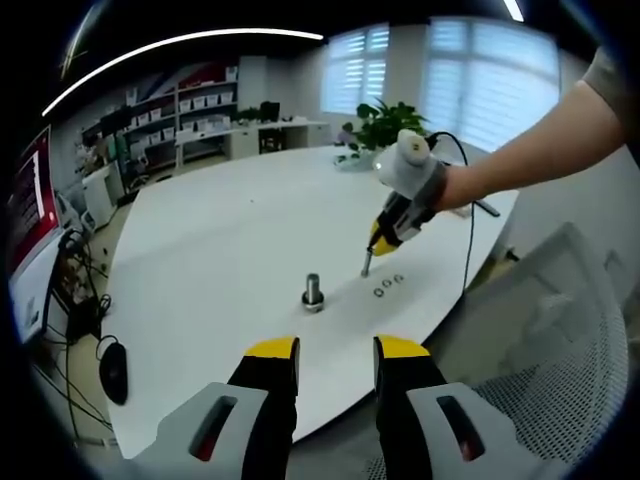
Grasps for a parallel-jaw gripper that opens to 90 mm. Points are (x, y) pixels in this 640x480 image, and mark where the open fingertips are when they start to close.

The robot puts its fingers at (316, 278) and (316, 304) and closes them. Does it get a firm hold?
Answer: Yes

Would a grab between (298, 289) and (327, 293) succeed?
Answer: Yes

